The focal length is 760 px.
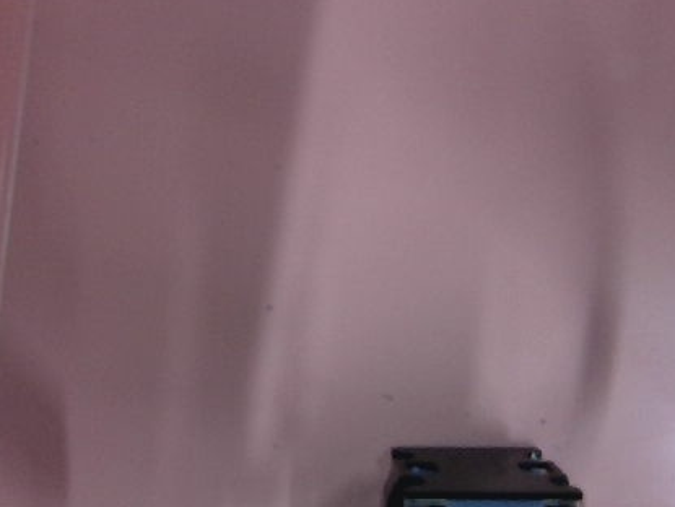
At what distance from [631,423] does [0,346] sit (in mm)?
139

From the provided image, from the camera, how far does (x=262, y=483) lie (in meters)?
0.165

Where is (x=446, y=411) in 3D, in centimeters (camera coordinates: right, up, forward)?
(2.4, -3.5, 16.5)

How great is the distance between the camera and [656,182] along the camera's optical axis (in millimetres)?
162

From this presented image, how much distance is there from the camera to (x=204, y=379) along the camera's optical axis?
16.3 centimetres

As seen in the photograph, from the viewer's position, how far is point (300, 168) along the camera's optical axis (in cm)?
16.0

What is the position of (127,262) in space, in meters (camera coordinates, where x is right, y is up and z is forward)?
(-0.045, -0.002, 0.160)

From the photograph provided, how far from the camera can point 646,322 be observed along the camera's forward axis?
165 millimetres

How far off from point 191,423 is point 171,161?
0.057 m

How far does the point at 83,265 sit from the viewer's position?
160 millimetres

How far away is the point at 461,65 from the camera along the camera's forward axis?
15.9 centimetres

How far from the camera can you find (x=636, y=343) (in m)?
0.165

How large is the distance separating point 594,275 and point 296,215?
65 millimetres

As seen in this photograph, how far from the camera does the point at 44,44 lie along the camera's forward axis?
0.512ft

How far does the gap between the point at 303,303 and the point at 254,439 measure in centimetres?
3.2

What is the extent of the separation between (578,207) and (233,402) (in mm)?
85

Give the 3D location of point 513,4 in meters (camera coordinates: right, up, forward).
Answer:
(0.036, 0.051, 0.159)

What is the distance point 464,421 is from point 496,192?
0.050 metres
